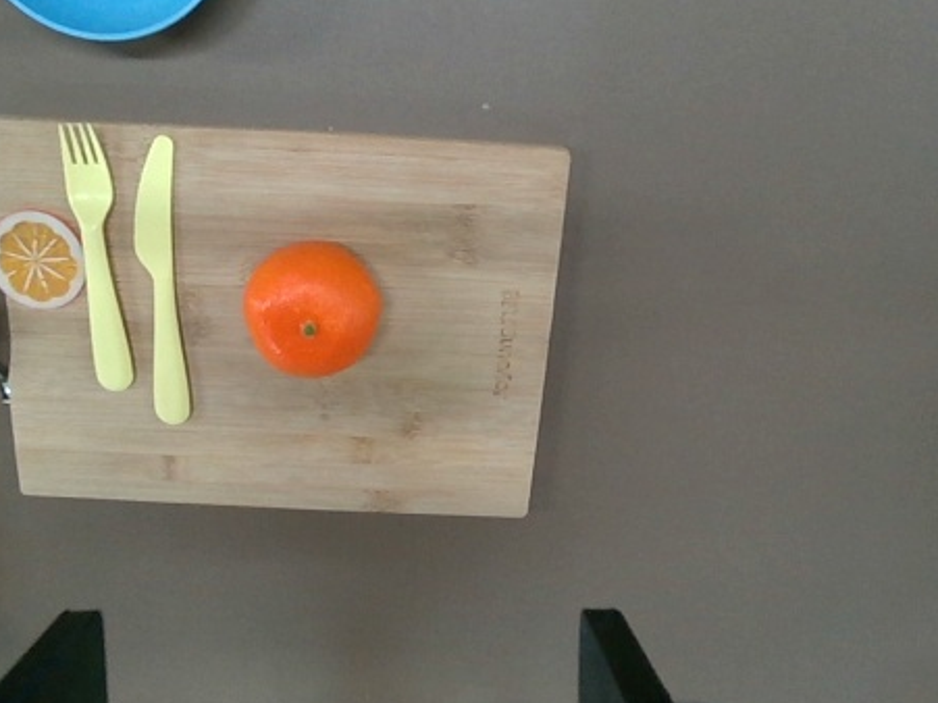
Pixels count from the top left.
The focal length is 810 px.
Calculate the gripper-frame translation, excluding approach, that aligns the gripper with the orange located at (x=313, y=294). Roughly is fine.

left: 34 millimetres, then up: 54 millimetres

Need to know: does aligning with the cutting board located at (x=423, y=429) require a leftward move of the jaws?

no

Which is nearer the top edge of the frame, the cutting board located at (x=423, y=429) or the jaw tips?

the cutting board located at (x=423, y=429)

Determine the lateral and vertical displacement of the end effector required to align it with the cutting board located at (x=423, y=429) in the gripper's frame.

right: 27 millimetres, then down: 34 millimetres

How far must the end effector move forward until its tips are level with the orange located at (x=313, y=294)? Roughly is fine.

266 millimetres

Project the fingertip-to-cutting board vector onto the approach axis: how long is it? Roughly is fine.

341 millimetres

